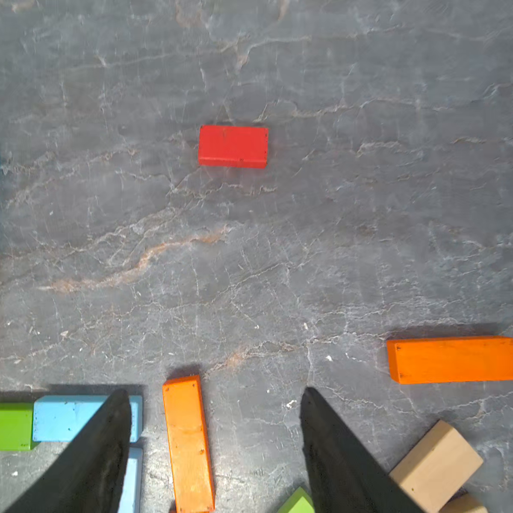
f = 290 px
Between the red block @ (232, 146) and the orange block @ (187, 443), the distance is 23 centimetres.
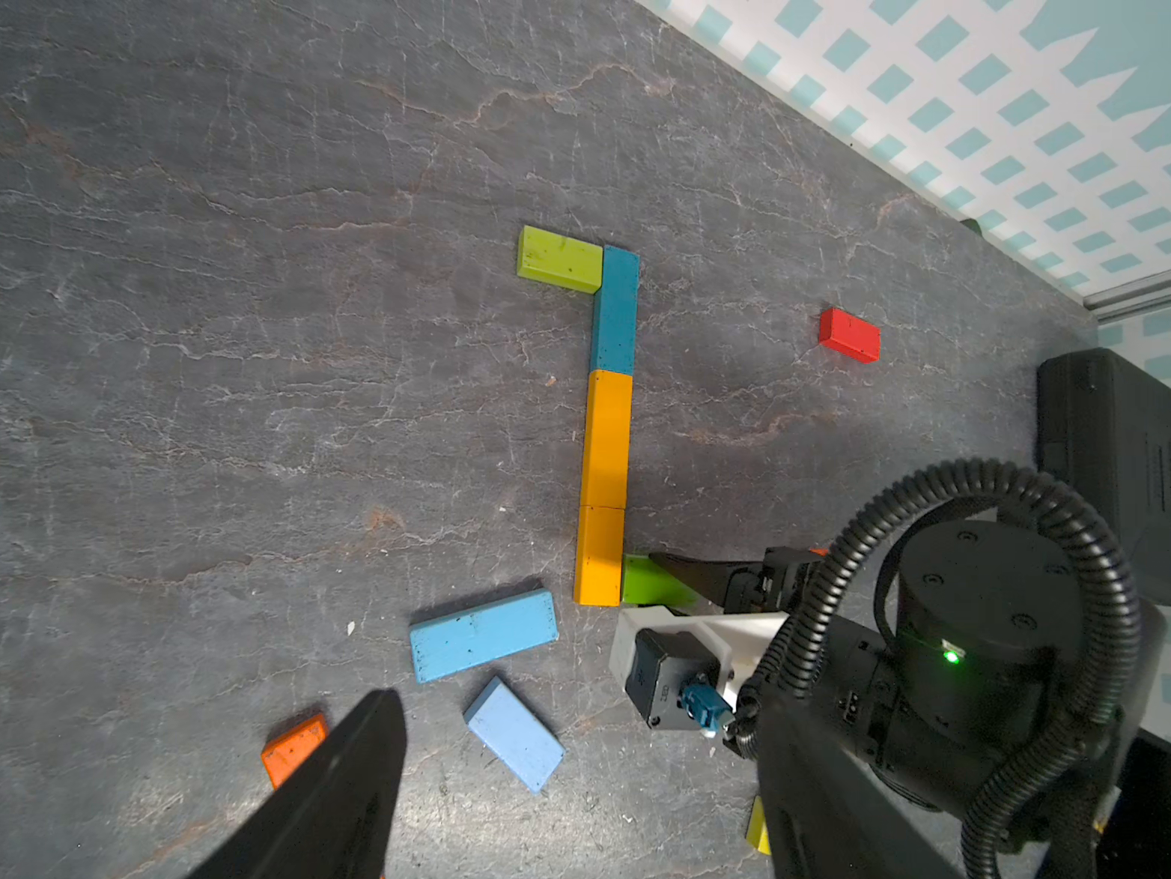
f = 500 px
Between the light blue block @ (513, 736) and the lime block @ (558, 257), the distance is 29 centimetres.
